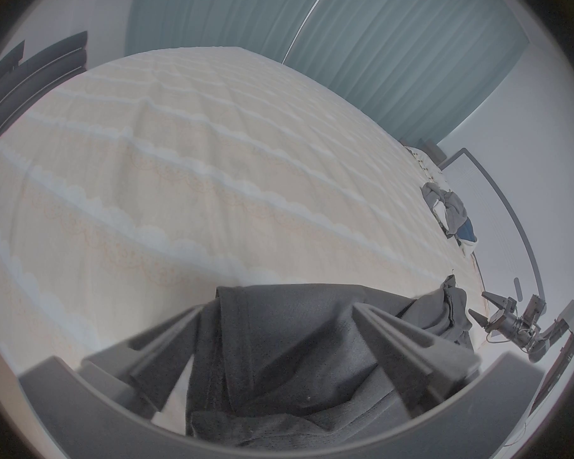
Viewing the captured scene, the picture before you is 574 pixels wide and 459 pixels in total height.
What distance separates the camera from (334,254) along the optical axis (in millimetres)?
160

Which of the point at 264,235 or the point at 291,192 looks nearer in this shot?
the point at 264,235

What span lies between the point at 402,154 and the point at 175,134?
106.3 cm

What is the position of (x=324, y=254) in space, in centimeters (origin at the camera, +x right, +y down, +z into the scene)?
(3.6, 2.4, 15.4)

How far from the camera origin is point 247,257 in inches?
4.64

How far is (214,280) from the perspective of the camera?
10.0 centimetres

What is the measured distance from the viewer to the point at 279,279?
121mm

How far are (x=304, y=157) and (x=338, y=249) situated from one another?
13.6 cm

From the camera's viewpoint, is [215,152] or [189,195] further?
[215,152]

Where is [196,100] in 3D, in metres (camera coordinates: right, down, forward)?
(-0.132, -0.190, 0.181)

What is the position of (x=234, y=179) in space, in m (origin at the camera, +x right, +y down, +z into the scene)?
(-0.050, -0.048, 0.146)

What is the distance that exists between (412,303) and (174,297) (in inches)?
9.93

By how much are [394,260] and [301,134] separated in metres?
0.248

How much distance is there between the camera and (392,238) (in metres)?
0.234

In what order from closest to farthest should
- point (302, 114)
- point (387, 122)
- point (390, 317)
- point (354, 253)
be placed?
point (390, 317) < point (354, 253) < point (302, 114) < point (387, 122)

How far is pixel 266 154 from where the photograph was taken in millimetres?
185

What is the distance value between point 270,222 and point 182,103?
212 millimetres

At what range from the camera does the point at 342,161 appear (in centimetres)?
27.6

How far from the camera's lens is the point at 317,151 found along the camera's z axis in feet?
0.817

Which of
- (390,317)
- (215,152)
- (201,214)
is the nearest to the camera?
(390,317)

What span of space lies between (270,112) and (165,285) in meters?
0.299

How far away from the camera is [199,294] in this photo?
0.299 ft

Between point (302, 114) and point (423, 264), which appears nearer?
point (423, 264)
